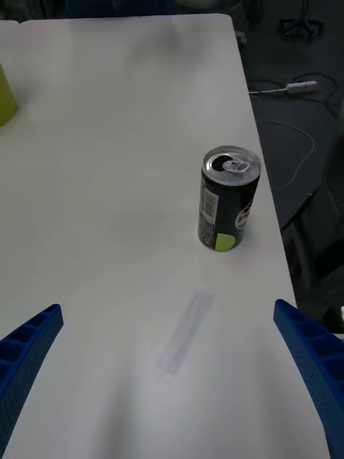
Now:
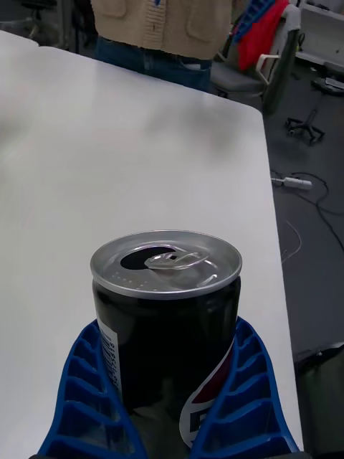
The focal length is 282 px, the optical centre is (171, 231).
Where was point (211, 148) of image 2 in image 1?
[186, 61]
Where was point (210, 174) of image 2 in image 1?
[188, 80]
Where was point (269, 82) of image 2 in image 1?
out of view
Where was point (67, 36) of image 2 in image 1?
[33, 11]
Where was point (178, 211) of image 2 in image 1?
[167, 113]
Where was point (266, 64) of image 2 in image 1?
out of view
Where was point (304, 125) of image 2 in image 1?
[298, 23]
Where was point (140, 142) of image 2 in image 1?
[125, 74]
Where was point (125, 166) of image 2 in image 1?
[119, 94]
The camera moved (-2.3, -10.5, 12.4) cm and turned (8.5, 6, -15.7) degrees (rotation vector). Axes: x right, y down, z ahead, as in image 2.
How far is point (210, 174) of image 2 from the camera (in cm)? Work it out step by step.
Same point in image 1: (188, 80)
Lens distortion: small
With the camera's turn undone = (188, 80) rotated by (-8.5, -6, 15.7) degrees = (191, 136)
Parallax in y = 136 - 174 = -38 px
Pixels from centre = 136 - 231 = -95 px
Depth = (focal length * move down - pixels from centre * move ahead) / parallax = (282 * (-10.5) - (-95) * 12.4) / (-38) = (-2961 - (-1178)) / (-38) = -1783 / (-38) = 46.9 cm
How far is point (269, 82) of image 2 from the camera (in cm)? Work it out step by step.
Same point in image 1: out of view, so can't triangulate
Estimated depth ~ 218.6 cm
